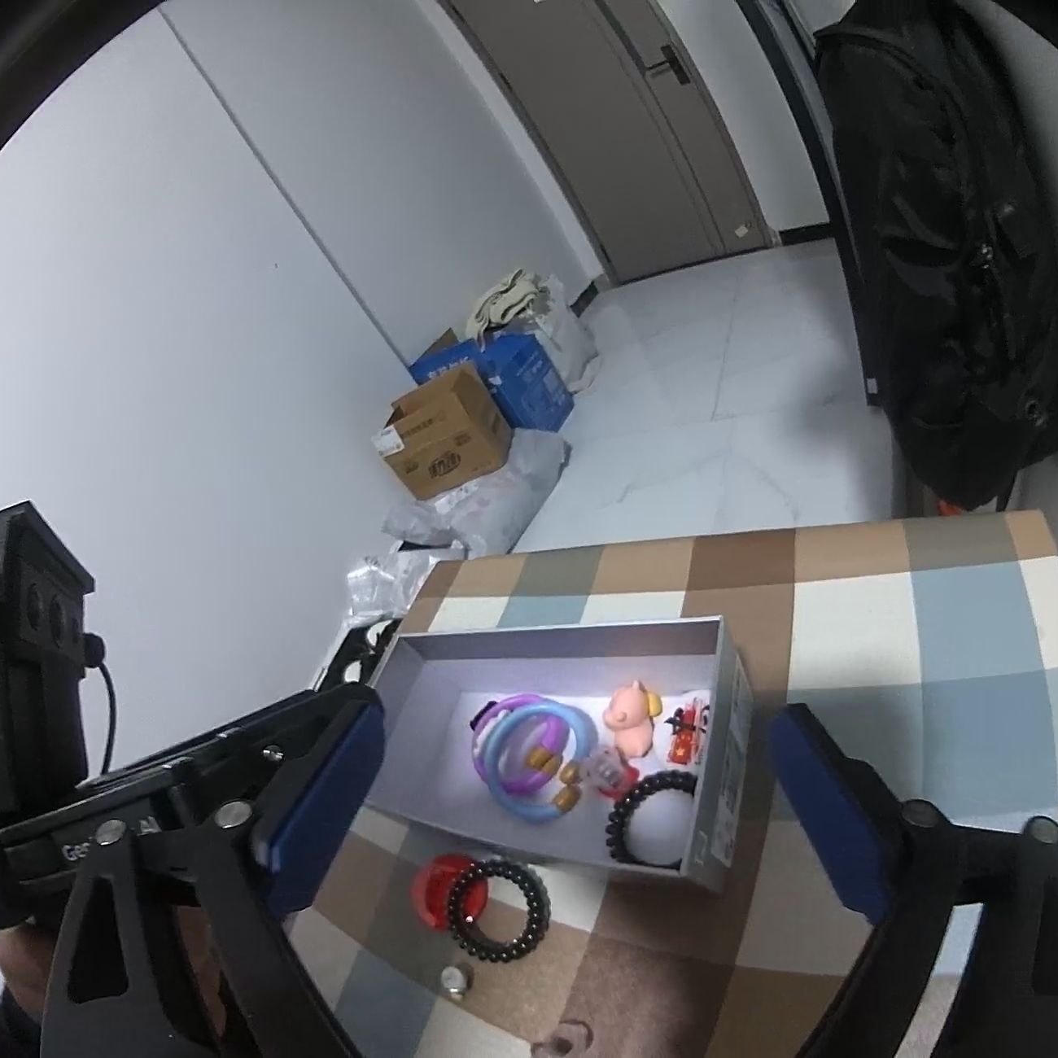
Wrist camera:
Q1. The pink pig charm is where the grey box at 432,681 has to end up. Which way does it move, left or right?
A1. right

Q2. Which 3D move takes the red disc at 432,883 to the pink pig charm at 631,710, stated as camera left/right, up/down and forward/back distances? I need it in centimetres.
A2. 9.9 to the right, 9.6 up, 1.3 forward

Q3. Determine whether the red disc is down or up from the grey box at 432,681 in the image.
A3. down

